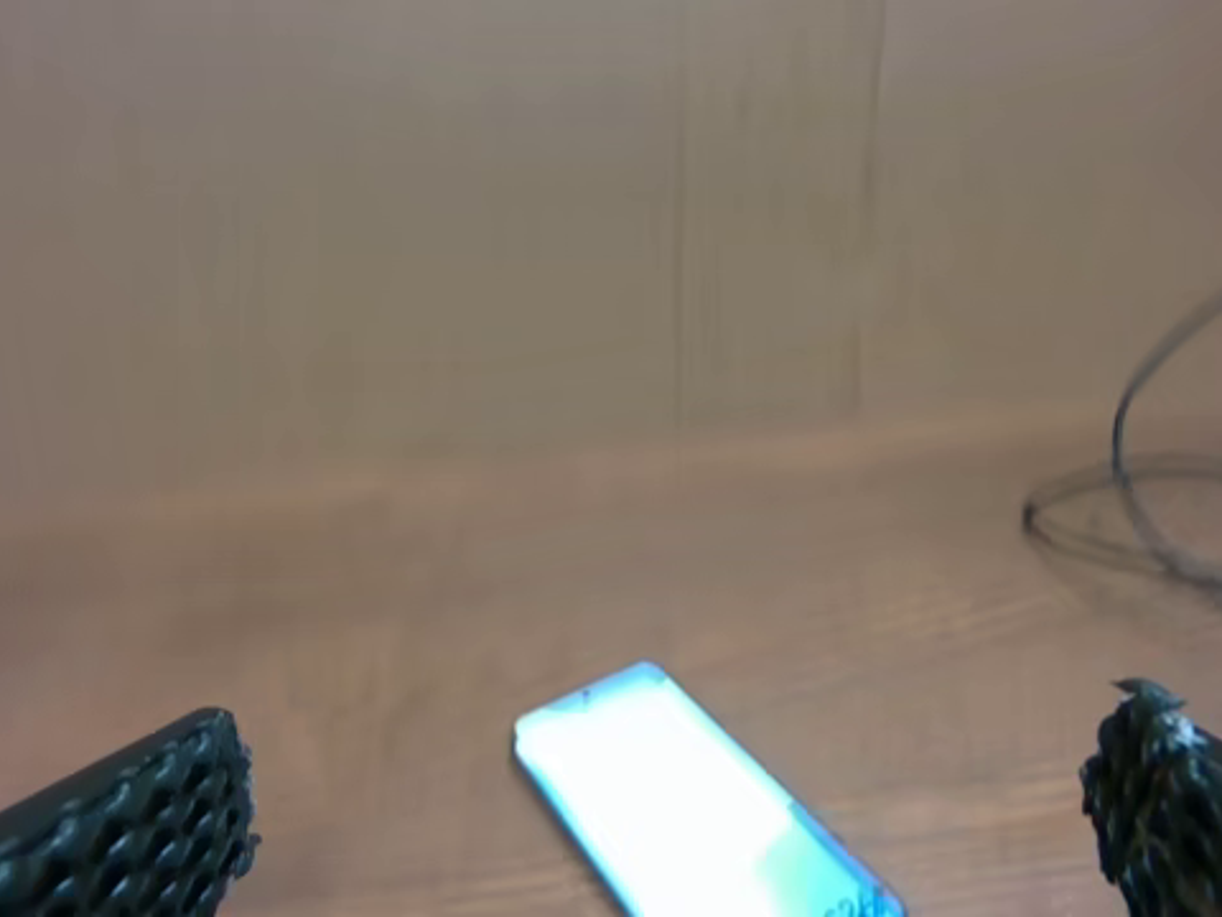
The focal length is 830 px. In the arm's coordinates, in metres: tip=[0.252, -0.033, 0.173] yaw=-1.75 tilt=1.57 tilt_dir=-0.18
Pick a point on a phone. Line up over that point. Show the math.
Phone: pixel (698, 836)
Spot straight below the gripper: below the image
Offset right in the image ≈ 0.019 m
Offset up in the image ≈ 0.139 m
Image right, in the arm's axes = (cos(yaw), sin(yaw)) = (cos(-1.75), sin(-1.75)) = (-0.178, -0.984)
Image up, in the arm's axes = (-sin(yaw), cos(yaw)) = (0.984, -0.178)
Move = offset right · image right + offset up · image up = 0.019 · (-0.178, -0.984) + 0.139 · (0.984, -0.178) = (0.133, -0.043) m
New position = tip + move = (0.252, -0.033) + (0.133, -0.043) = (0.385, -0.076) m
Distance to move = √(0.133² + (-0.043)²) = 0.140 m
Lined up before the move (within 0.02 m)? 0.140 ≥ 0.02, so no
